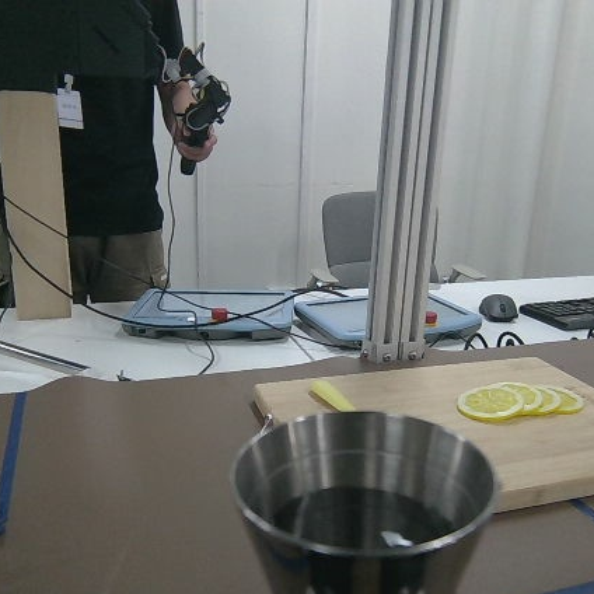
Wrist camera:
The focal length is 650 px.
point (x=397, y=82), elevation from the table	30.3 cm
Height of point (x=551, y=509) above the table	0.0 cm
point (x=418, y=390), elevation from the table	2.0 cm
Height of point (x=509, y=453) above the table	1.8 cm
